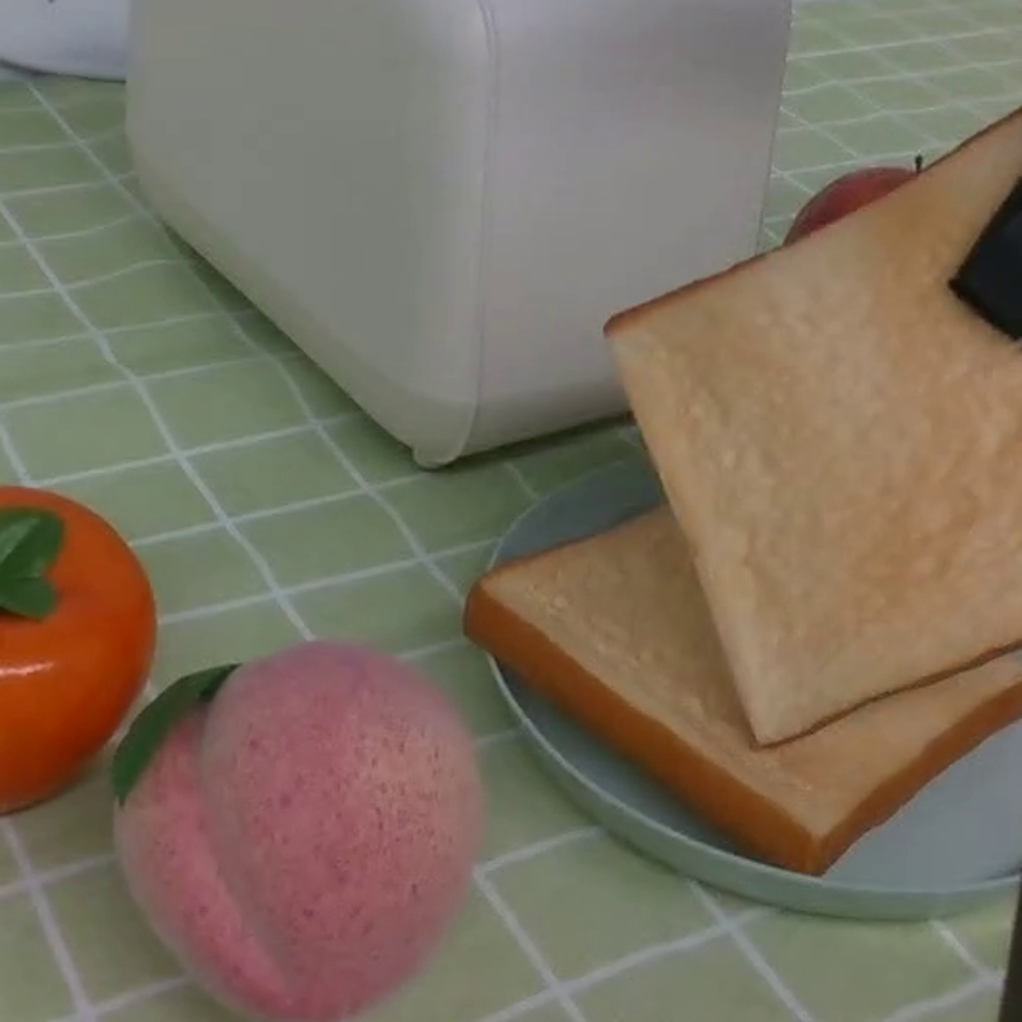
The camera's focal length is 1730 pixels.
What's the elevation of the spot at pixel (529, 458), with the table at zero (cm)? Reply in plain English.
Measured up from the table, the spot at pixel (529, 458) is at 0.0 cm.

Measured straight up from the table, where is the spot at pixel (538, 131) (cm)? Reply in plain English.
The spot at pixel (538, 131) is 12.3 cm above the table.

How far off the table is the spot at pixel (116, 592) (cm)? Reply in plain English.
Relative to the table, the height of the spot at pixel (116, 592) is 4.8 cm.

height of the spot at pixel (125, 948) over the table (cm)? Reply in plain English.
Relative to the table, the height of the spot at pixel (125, 948) is 0.0 cm.

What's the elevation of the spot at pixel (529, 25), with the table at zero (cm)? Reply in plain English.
Measured up from the table, the spot at pixel (529, 25) is at 15.3 cm.

